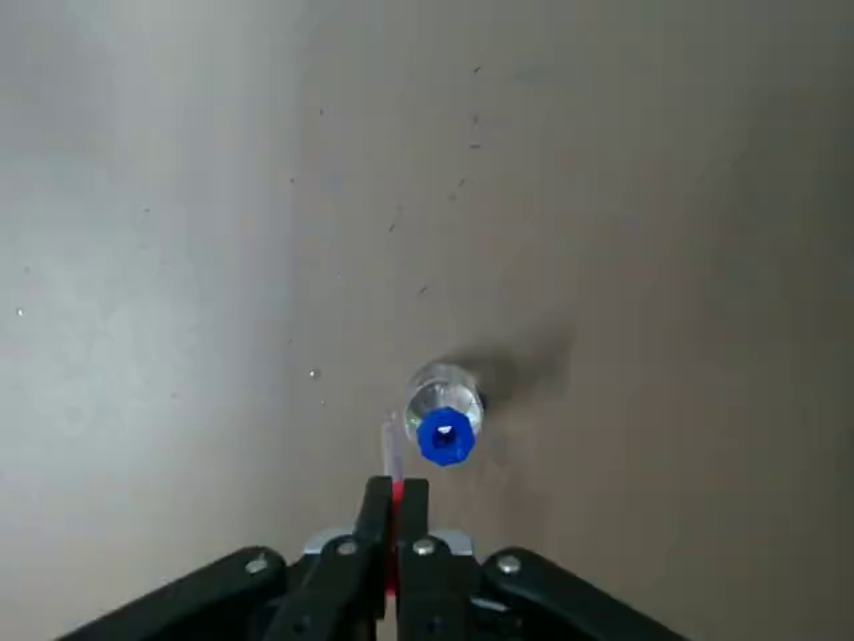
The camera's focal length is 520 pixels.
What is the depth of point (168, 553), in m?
0.44
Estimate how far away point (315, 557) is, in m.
0.11
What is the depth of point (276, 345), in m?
0.42
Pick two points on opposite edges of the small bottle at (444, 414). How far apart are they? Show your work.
Actual size ≈ 5.2 cm
Edge pixels: (406, 409), (481, 419)
Apparent size = sqrt((481 - 406)^2 + (419 - 409)^2) = 76 px
